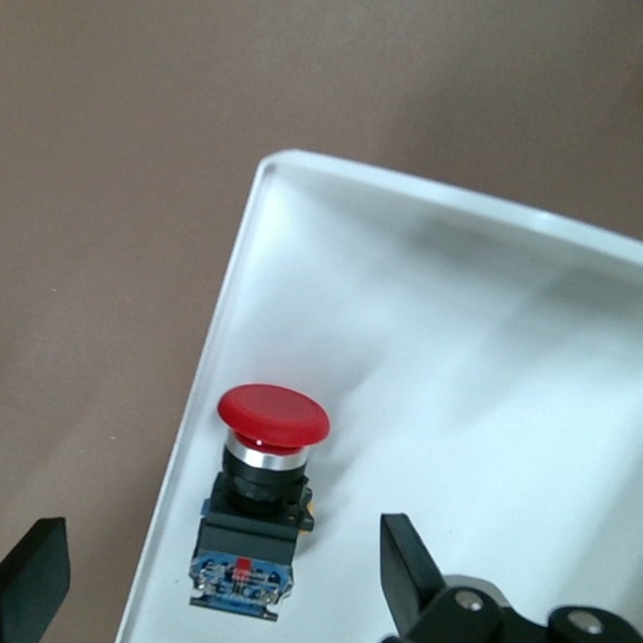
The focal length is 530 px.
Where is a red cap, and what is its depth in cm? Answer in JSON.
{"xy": [275, 419], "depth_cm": 17.8}
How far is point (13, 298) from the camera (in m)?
0.352
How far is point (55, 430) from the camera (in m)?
0.373
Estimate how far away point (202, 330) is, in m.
0.350
